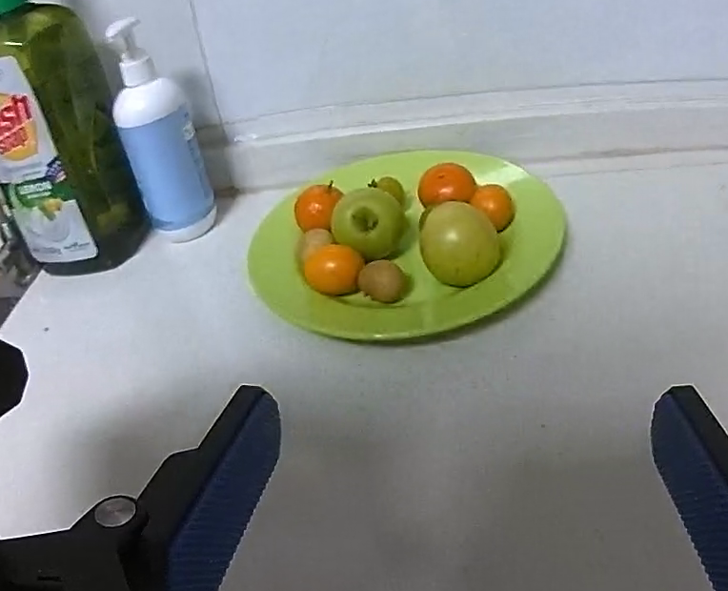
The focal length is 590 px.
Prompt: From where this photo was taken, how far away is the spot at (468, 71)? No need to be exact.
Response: 46 centimetres

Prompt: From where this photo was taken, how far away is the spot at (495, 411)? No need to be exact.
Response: 30 centimetres

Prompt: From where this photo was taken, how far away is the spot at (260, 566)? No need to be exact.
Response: 25 centimetres

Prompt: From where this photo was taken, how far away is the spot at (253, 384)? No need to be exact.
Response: 34 centimetres

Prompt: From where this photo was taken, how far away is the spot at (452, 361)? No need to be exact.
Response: 33 centimetres

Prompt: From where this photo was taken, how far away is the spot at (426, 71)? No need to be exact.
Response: 46 centimetres

